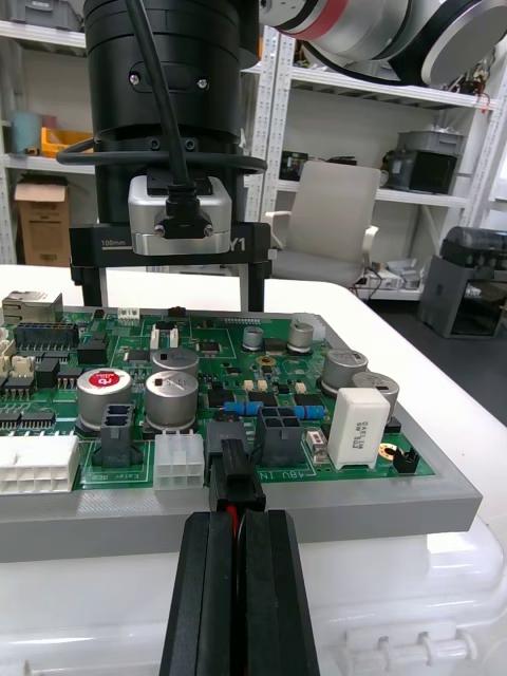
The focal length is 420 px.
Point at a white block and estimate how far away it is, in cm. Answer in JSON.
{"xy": [358, 426], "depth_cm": 12.3}
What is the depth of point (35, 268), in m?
0.785
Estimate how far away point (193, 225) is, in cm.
17.8
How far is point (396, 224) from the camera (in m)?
3.136
